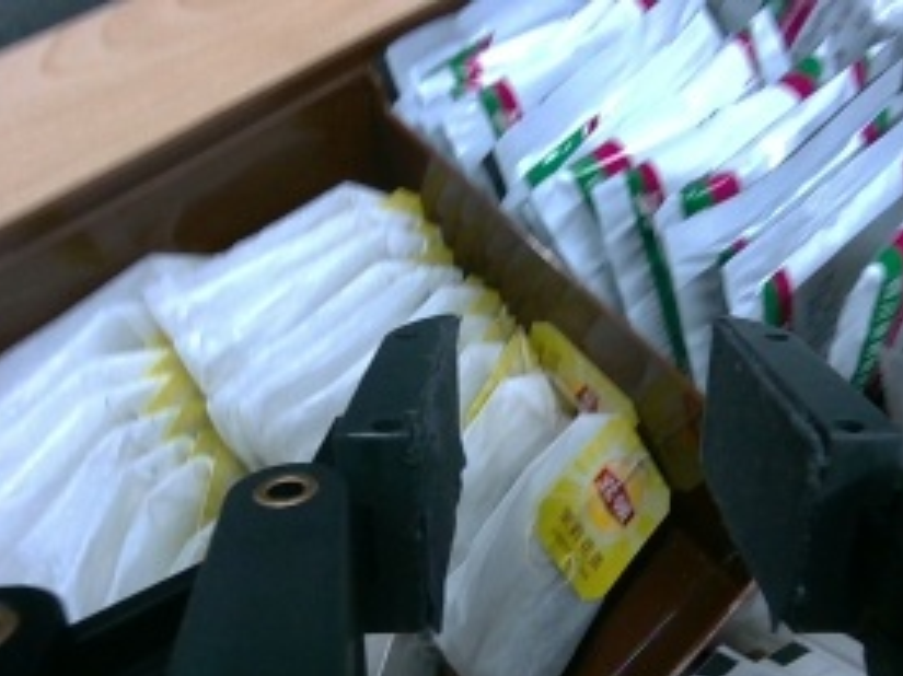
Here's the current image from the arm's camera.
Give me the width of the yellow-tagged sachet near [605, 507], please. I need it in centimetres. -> That'd be about 2.0 centimetres.
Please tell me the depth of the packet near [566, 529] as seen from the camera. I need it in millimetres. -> The depth is 136 millimetres.
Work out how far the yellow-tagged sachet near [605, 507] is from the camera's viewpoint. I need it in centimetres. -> The yellow-tagged sachet near [605, 507] sits about 14.0 centimetres away.
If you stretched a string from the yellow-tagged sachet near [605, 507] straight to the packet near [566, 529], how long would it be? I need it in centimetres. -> Approximately 0.9 centimetres.
